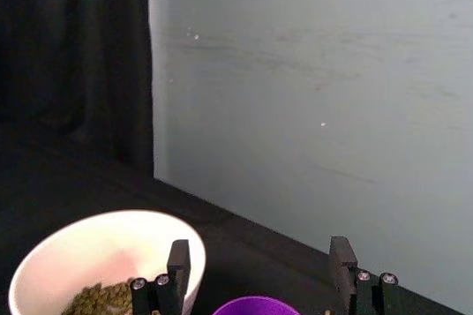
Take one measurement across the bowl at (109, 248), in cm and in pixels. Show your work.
Actual size ≈ 13.1 cm
Edge pixels: (15, 272), (203, 269)
Size in the image = sqrt((203 - 15)^2 + (272 - 269)^2) = 188 px
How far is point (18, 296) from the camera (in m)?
0.227
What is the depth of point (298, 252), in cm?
38.7
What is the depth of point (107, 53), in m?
0.828
